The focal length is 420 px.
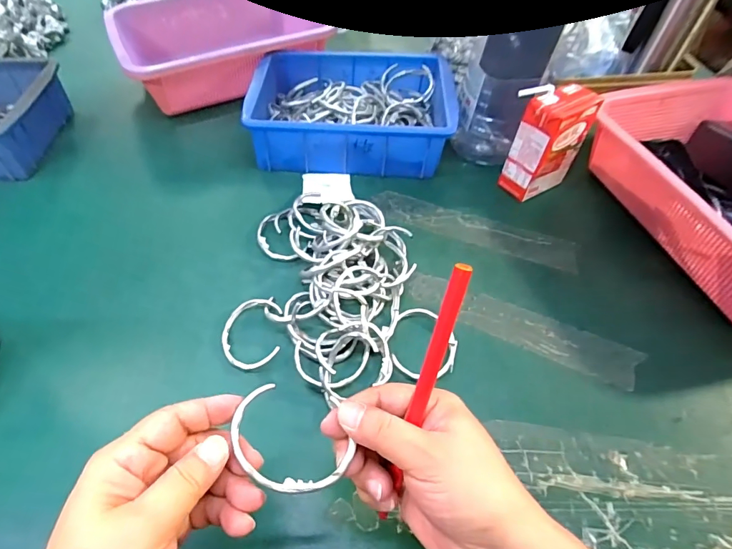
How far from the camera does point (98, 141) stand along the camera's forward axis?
21.10 inches

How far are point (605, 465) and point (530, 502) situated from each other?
0.477ft

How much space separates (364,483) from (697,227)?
1.240 feet

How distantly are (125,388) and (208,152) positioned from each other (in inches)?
13.12

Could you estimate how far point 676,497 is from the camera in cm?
32.4

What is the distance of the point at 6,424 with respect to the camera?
303mm

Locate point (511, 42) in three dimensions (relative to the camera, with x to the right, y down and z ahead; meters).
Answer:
(0.156, -0.253, 0.475)

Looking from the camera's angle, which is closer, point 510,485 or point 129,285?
point 510,485

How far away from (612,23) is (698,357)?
509 millimetres

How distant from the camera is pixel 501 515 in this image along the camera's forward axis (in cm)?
21.2

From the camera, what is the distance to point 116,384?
0.334 meters

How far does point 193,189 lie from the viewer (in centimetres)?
50.0

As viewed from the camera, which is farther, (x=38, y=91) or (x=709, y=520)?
(x=38, y=91)

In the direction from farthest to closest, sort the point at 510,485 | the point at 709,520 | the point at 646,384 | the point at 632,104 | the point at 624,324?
1. the point at 632,104
2. the point at 624,324
3. the point at 646,384
4. the point at 709,520
5. the point at 510,485

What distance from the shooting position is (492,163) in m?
0.544

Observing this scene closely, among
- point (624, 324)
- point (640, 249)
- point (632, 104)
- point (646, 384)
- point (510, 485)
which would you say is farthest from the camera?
point (632, 104)

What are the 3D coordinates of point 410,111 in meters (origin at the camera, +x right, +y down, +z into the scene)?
(0.052, -0.202, 0.523)

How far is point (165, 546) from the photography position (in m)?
0.180

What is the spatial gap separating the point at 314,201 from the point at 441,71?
0.804ft

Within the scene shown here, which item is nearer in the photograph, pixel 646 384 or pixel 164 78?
pixel 646 384

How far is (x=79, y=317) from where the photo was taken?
0.367 meters

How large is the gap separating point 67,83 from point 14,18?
0.667 ft

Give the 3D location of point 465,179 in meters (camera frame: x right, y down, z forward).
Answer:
(0.118, -0.116, 0.524)
